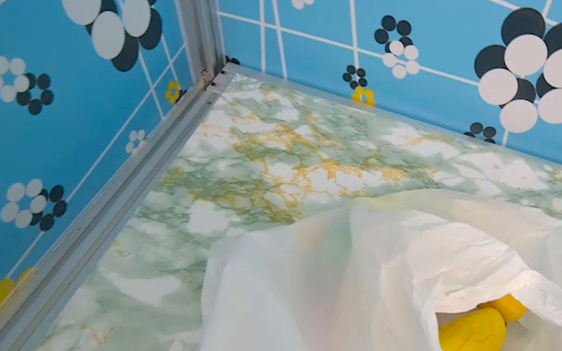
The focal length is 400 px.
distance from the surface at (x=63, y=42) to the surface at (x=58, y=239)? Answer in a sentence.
I'd say 19.5cm.

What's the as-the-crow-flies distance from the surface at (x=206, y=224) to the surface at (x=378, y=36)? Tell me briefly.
Around 32.0cm.

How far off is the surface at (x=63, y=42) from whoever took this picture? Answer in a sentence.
It's about 47.2cm away.

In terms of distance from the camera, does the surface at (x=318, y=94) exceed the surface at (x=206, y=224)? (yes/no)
yes

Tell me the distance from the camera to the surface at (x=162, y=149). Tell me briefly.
56.7cm.

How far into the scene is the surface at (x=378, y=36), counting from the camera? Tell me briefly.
Maybe 55.3cm.

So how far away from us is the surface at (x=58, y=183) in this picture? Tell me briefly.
Estimated at 51.0cm.

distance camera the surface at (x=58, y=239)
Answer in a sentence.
It's 52.8cm away.

